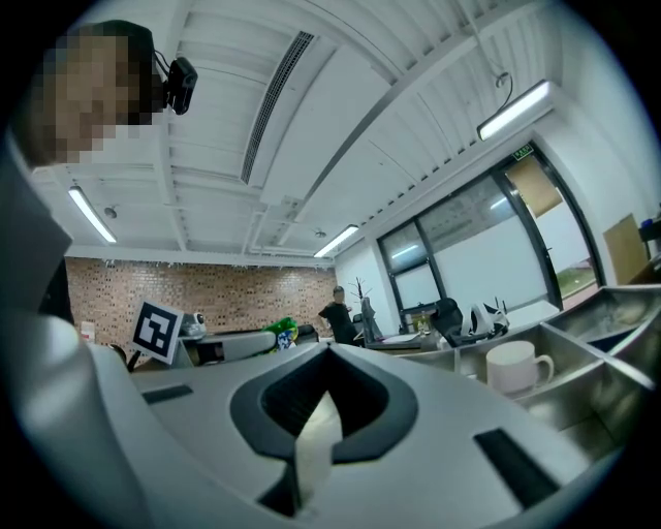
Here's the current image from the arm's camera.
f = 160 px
Input: Which has the lower depth value, the surface at <388, 260> or the surface at <434, 186>?
Output: surface at <434, 186>
Input: Which has the lower depth value, the surface at <475, 234> or the surface at <439, 206>?
Output: surface at <475, 234>
Input: Which has the lower depth value, the surface at <209, 267> or the surface at <396, 152>?
Output: surface at <396, 152>
Input: I want to know how far the surface at <388, 260> is from the surface at <439, 206>. I need it in meters. Round it. Leave out the unit.
Output: 1.5
Input: Is the surface at <426, 259> nearer than 1 metre to the camera or not?
Output: Nope
Input: I'd like to know the distance between the surface at <209, 267> and the surface at <426, 259>. I need it in meters. Round it. Leave out the unit.
Output: 4.5
